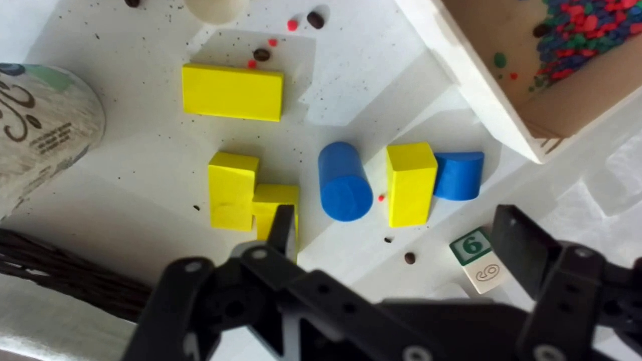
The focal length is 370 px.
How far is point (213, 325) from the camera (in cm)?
11.3
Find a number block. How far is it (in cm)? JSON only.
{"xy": [484, 268], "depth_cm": 26.3}
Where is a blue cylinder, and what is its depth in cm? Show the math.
Position in the image: (346, 191)
Edge pixels: (320, 189), (364, 174)
Span in the image = sqrt((364 - 320)^2 + (189 - 174)^2) = 46 px
Actual span ≈ 2.6 cm
Depth = focal length * actual span / span in the image = 370 * 2.6 / 46 = 20.9 cm
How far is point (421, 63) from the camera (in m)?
0.235
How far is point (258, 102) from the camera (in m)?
0.226
